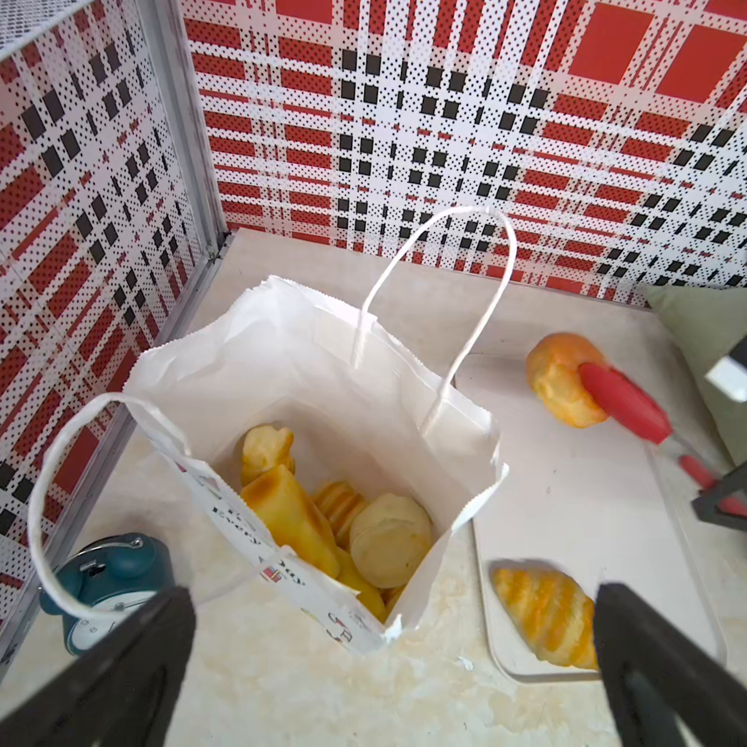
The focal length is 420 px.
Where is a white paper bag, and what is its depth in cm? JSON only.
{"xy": [390, 431], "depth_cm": 36.9}
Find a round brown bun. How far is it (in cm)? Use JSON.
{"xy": [556, 359], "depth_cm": 40.3}
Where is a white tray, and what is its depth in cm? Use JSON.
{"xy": [577, 512], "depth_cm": 52.3}
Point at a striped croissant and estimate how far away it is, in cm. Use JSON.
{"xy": [548, 605], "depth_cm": 41.8}
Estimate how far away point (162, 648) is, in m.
0.08
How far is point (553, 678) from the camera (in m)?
0.42
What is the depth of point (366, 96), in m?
0.56
